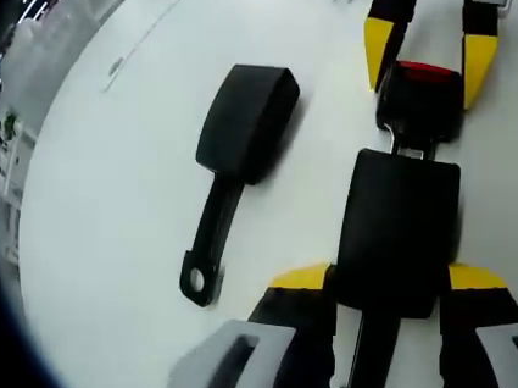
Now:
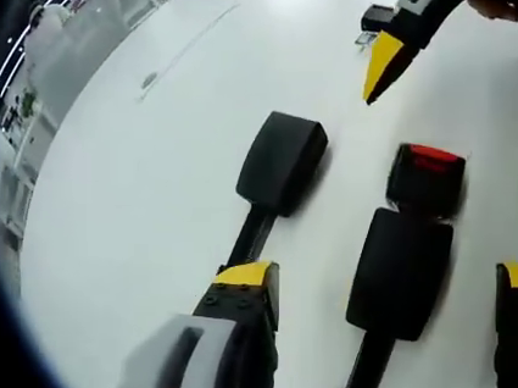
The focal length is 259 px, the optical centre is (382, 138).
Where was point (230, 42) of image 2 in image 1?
[196, 12]
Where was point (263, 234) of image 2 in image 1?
[230, 208]
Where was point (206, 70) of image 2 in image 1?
[172, 43]
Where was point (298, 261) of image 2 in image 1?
[272, 235]
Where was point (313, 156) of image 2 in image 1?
[282, 108]
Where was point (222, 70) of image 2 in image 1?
[187, 40]
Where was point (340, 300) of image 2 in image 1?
hidden
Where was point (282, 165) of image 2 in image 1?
[245, 120]
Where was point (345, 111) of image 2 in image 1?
[320, 56]
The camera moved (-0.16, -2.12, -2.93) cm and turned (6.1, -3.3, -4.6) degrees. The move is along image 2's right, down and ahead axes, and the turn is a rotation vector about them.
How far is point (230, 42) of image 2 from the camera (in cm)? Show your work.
Same point in image 1: (196, 12)
Lens distortion: too large to triangulate
Estimated depth ≈ 32.6 cm
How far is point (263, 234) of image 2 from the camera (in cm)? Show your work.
Same point in image 1: (230, 208)
Lens distortion: too large to triangulate
Estimated depth ≈ 16.8 cm
